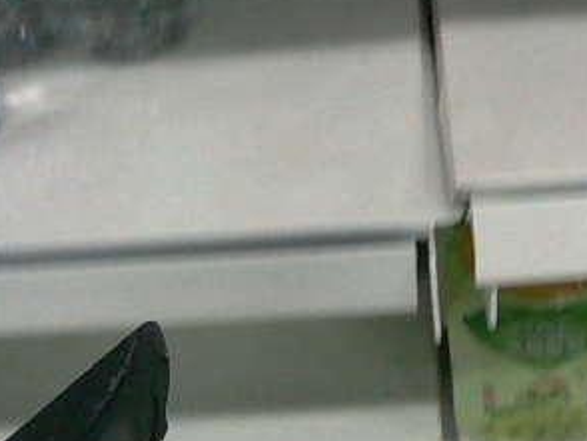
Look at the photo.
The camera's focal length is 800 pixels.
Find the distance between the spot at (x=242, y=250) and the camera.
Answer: 301 mm.
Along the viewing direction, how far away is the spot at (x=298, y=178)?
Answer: 307 mm.
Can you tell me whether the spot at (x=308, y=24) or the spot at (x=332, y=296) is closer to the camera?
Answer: The spot at (x=332, y=296).
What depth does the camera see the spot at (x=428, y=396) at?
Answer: 518 mm.
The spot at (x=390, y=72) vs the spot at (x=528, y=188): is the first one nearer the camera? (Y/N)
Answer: N.
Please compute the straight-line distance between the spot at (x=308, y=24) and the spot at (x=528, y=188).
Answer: 156 mm.
